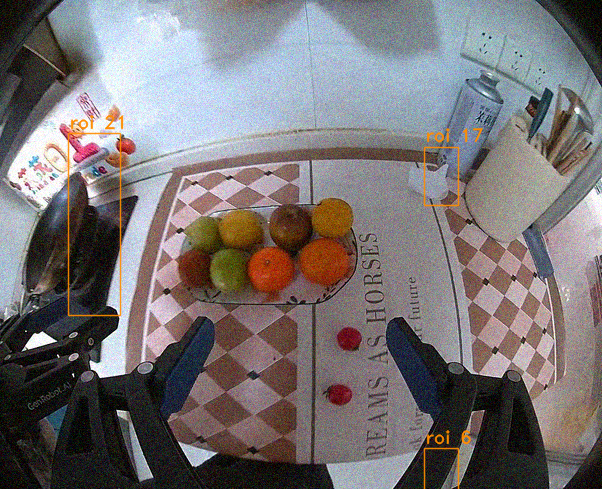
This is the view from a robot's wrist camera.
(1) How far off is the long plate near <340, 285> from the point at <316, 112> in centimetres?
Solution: ~32.7 cm
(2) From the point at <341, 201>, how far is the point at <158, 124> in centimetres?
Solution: ~41.9 cm
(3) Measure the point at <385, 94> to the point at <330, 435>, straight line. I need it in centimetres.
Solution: ~56.6 cm
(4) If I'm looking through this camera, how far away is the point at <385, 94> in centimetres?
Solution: ~33.4 cm
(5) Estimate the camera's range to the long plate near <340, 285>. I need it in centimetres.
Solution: ~30.7 cm
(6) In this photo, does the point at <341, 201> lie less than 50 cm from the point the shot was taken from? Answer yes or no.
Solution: yes
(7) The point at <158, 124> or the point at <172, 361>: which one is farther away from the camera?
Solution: the point at <158, 124>
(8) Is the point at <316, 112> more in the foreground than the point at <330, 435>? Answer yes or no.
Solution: no
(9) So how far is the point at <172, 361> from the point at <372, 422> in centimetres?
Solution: ~29.9 cm
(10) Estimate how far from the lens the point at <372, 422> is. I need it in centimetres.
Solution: ~24.9 cm
